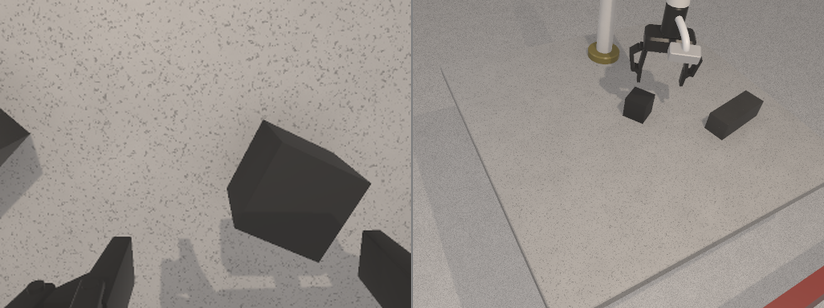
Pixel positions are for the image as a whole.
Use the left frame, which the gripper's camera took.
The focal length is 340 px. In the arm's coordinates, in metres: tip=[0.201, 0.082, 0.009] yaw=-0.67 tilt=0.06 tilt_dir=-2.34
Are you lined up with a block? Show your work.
Block: at (293, 192)
Going straight down, the gripper lands at: (226, 166)
Gap right in the picture ≈ 0.030 m
Gap up in the picture ≈ 0.005 m, ignoring height (the point only appears below the landing spot because of the viewpoint)
Picture right, in the arm's axes = (cos(yaw), sin(yaw)) = (cos(-0.67), sin(-0.67)) = (0.784, -0.621)
Picture up, in the arm's axes = (-sin(yaw), cos(yaw)) = (0.621, 0.784)
Move = gap right · picture right + gap up · picture up = 0.030 · (0.784, -0.621) + 0.005 · (0.621, 0.784) = (0.027, -0.015) m
Target = tip + move = (0.201, 0.082) + (0.027, -0.015) = (0.228, 0.067) m
Length of the move = √(0.027² + (-0.015)²) = 0.031 m
Lined up (within 0.02 m)? 0.031 ≥ 0.02, so no
